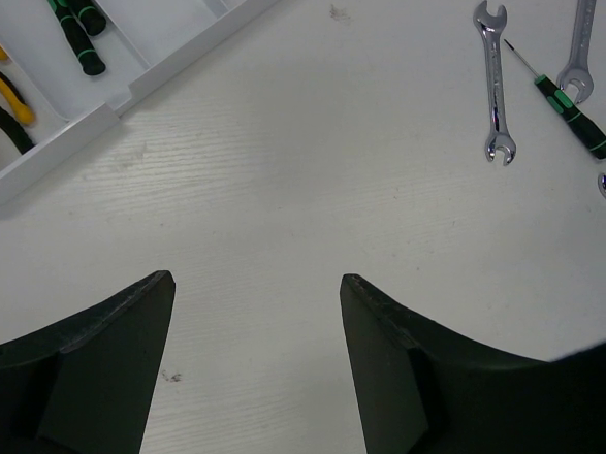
[request] State the distance between the gripper fingertips and the small wrench at (489, 25).
(A) 38.0 centimeters (B) 25.0 centimeters
[reply] (A) 38.0 centimeters
[request] How much do the fingers need to go left or right to get in line with the screwdriver at (593, 138)?
(A) right 30.3 centimeters (B) left 30.3 centimeters
[reply] (A) right 30.3 centimeters
[request] Distance the end effector must still advance to come level with the screwdriver at (593, 138)?
(A) 22.5 centimeters (B) 49.2 centimeters (C) 10.3 centimeters
[reply] (A) 22.5 centimeters
